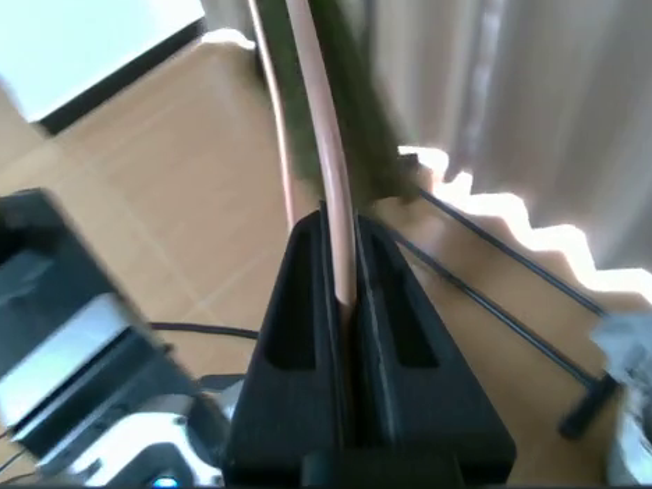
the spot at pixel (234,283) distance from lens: 53 in
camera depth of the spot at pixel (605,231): 42 in
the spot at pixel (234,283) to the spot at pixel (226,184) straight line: 15 in
